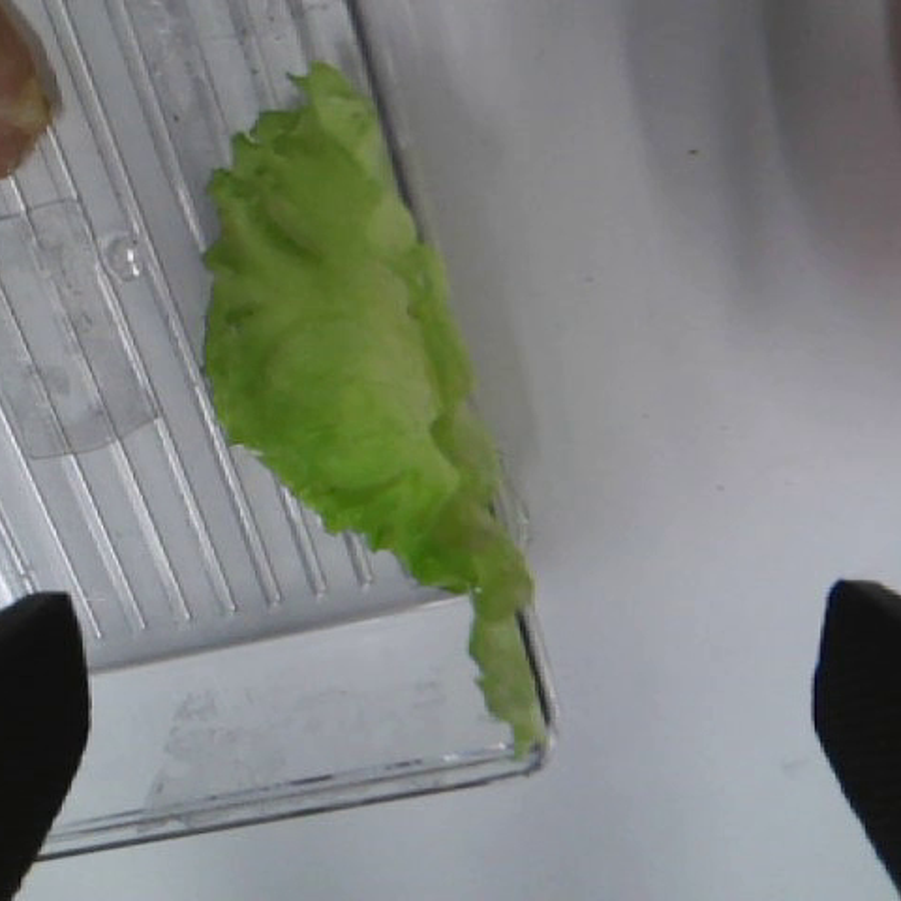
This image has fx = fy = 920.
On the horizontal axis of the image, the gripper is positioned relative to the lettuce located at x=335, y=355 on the right.
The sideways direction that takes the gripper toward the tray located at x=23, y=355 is left.
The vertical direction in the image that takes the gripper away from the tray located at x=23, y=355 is down.
